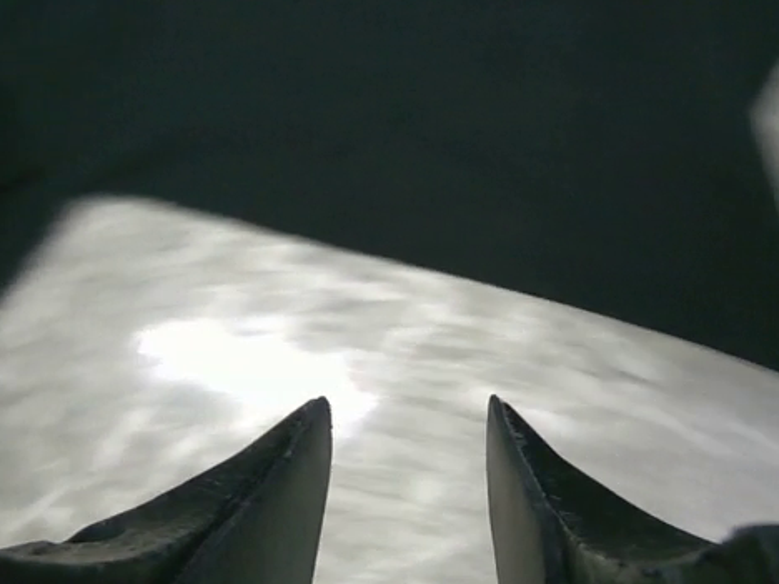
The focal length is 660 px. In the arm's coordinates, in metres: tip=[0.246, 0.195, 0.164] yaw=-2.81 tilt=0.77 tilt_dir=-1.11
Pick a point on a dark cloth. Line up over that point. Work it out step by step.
Dark cloth: at (513, 113)
Where the gripper would land: (462, 336)
Error right in the image: about 0.022 m
Error up in the image: about 0.099 m
Image right, in the arm's axes = (cos(yaw), sin(yaw)) = (cos(-2.81), sin(-2.81)) = (-0.946, -0.326)
Image up, in the arm's axes = (-sin(yaw), cos(yaw)) = (0.326, -0.946)
Move = error right * image right + error up * image up = 0.022 * (-0.946, -0.326) + 0.099 * (0.326, -0.946) = (0.011, -0.101) m
Target = tip + move = (0.246, 0.195) + (0.011, -0.101) = (0.257, 0.094) m
Distance to move = sqrt(0.011^2 + (-0.101)^2) = 0.102 m
Already lined up (within 0.02 m)? 0.102 >= 0.02, so no
